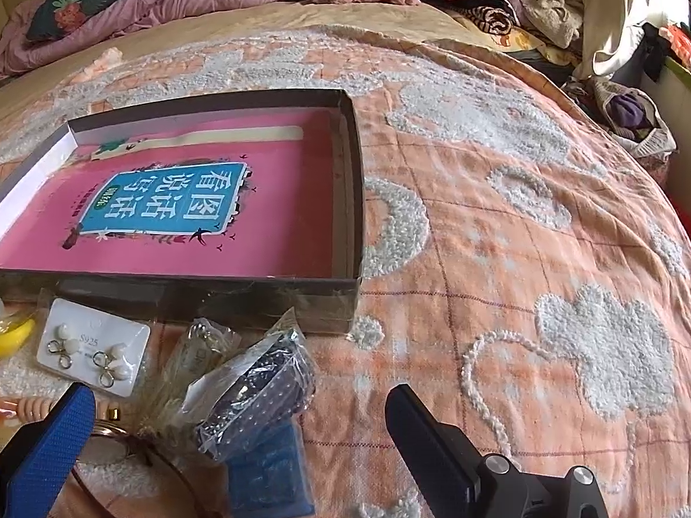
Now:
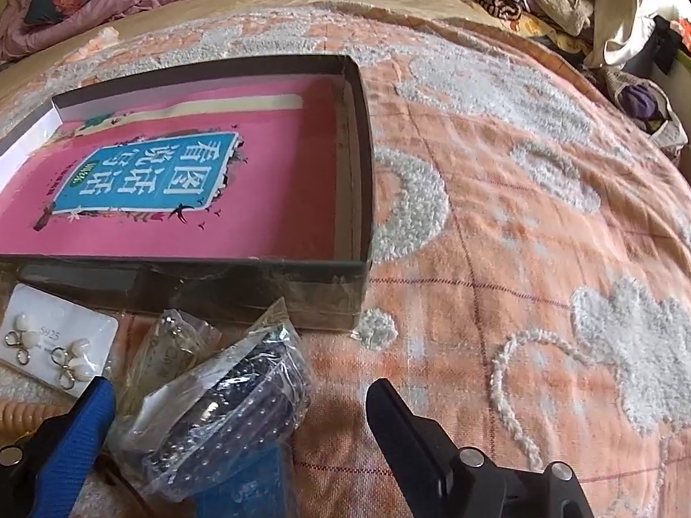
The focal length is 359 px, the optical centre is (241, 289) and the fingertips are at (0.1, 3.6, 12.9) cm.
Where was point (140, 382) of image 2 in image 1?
[176, 378]
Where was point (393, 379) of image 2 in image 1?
[381, 371]
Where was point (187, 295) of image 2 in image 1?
[212, 306]
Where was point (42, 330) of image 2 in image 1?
[82, 337]
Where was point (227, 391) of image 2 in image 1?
[254, 377]
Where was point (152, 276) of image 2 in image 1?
[181, 290]
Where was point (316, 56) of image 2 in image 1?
[314, 90]
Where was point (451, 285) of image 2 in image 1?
[428, 296]
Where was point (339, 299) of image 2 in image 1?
[336, 308]
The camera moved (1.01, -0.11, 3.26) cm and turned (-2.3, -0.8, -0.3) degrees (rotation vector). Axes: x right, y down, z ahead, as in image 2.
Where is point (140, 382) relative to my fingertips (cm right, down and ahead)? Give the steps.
Match in image 1: (176, 378)
Lens distortion: too large to triangulate
Depth ≈ 13.0 cm
Right of the camera ≈ -3.8 cm
Down from the camera ≈ 3.6 cm
From the fingertips = (right, down, depth) − fingertips = (-3.8, 3.6, 13.0) − (0.1, 3.6, 12.9) = (-3.9, 0.0, 0.1) cm
Is that point where the fingertips would close? maybe
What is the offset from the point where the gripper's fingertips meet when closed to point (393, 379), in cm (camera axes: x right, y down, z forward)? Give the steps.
Match in image 1: (381, 371)
Lens distortion: significant, but it mostly cancels in the depth
Corrected for the turn = (381, 371) rotated by (2.3, 0.8, 0.3) degrees = (385, 357)
Shift in y = 357 − 379 = -22 px
Pixels from centre = 357 − 289 = 68 px
Depth = (focal length × move down − pixels from centre × move ahead) ÷ shift = (359 × (-0.11) − 68 × 3.26) ÷ (-22) = (-39.49 − 221.68) ÷ (-22) = -261.17 ÷ (-22) = 11.9 cm
Right of the camera ≈ 5.5 cm
Down from the camera ≈ 3.3 cm
From the fingertips = (right, down, depth) − fingertips = (5.5, 3.3, 11.9) − (0.1, 3.6, 12.9) = (5.4, -0.3, -1.0) cm
Is that point where the fingertips would close? no
